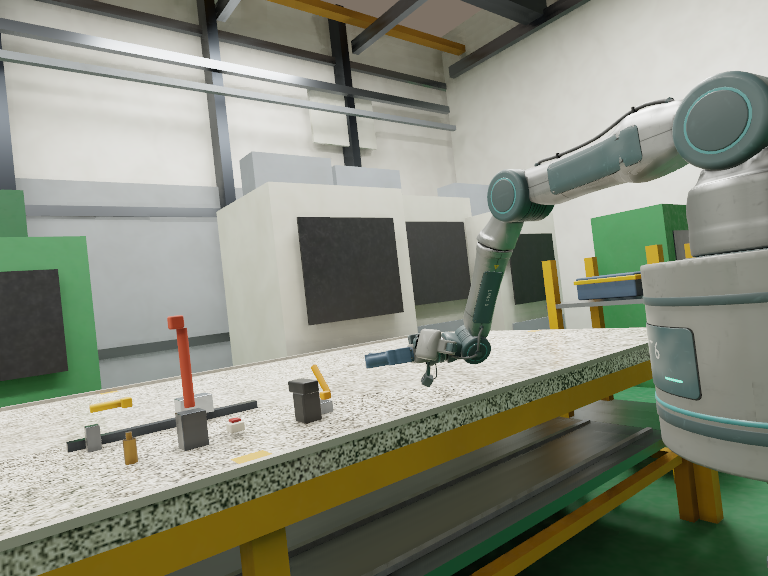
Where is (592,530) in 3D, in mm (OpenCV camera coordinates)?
(930, 1082, 2265)

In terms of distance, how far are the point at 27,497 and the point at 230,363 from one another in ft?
16.071

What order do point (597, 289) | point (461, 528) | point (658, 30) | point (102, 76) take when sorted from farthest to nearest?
point (658, 30) → point (102, 76) → point (597, 289) → point (461, 528)

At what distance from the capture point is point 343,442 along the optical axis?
1.042 m

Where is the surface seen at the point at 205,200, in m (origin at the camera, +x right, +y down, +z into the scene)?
(-1.992, -0.976, 5.663)

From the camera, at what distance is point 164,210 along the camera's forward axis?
5.369 m

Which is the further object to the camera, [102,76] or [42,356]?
[102,76]

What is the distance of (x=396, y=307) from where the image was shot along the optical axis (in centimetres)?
369.5

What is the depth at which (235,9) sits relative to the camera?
6.131 metres

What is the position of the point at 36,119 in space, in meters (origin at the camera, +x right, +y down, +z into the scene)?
(-3.287, -1.594, 4.801)

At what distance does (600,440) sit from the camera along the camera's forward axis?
224.9 cm

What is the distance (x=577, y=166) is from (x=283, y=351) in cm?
261.8

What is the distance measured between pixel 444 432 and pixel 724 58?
227.53 inches

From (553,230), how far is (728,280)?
4781 mm

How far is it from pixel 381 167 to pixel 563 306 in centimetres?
473.8

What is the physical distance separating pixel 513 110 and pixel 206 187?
14.237 ft

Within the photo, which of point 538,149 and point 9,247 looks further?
point 538,149

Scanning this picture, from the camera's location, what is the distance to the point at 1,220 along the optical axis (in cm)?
349.9

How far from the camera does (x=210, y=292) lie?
561.1 cm

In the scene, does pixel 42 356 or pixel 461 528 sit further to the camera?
pixel 42 356

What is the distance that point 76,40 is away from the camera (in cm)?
478.5

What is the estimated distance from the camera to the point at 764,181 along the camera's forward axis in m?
0.616

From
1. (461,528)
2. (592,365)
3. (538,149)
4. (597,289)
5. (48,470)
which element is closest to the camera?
(48,470)
